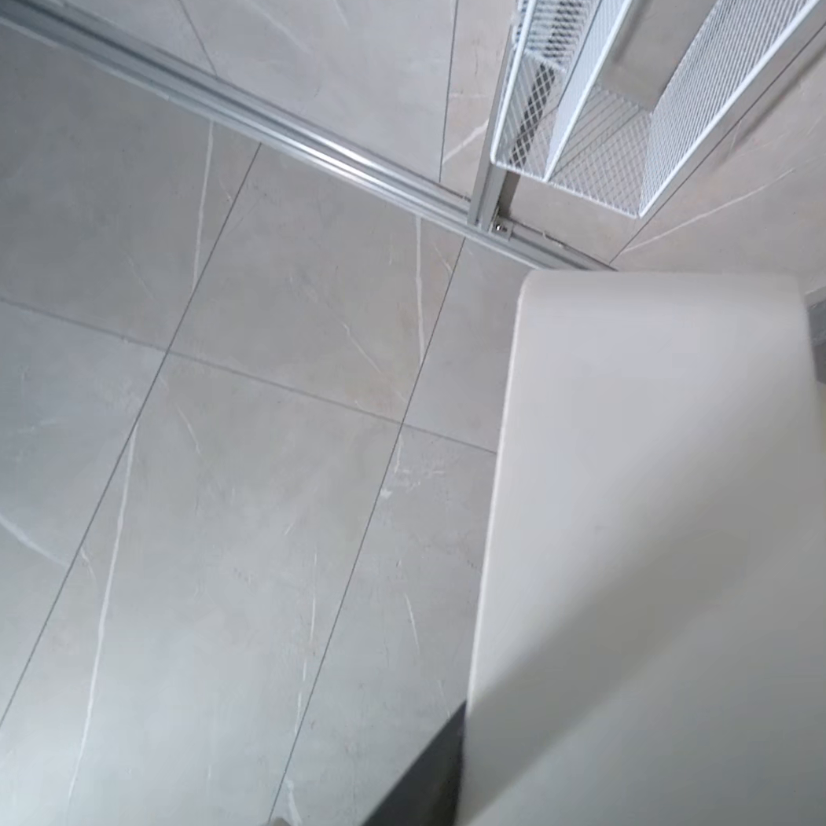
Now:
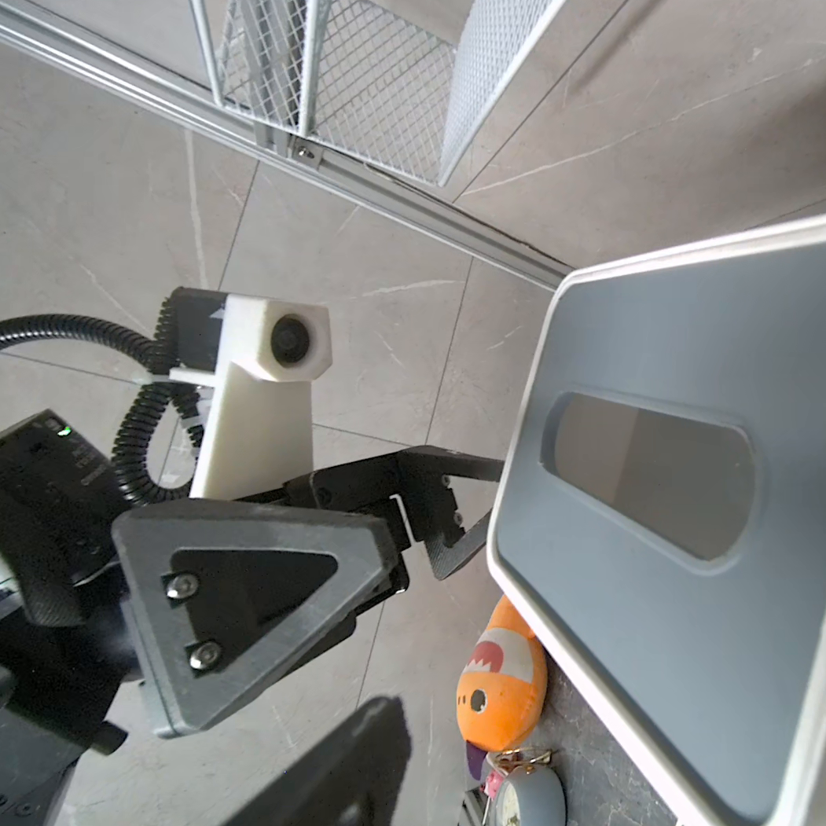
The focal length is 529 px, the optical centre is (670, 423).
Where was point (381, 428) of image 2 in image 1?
hidden
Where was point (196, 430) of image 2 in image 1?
moved
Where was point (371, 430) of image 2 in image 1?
hidden
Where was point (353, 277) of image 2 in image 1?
hidden
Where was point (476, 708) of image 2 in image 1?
hidden
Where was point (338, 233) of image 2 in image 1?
[519, 292]
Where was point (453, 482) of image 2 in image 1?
moved
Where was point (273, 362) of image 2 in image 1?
moved
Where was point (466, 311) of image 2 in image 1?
hidden
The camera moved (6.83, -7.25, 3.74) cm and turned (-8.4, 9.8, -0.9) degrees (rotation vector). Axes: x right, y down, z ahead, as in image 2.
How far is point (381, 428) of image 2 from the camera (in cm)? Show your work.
Same point in image 1: hidden, so can't triangulate
Depth by eye: about 68.9 cm
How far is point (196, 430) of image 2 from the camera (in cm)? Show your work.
Same point in image 1: it moved, so can't triangulate
Depth by eye: about 21.6 cm
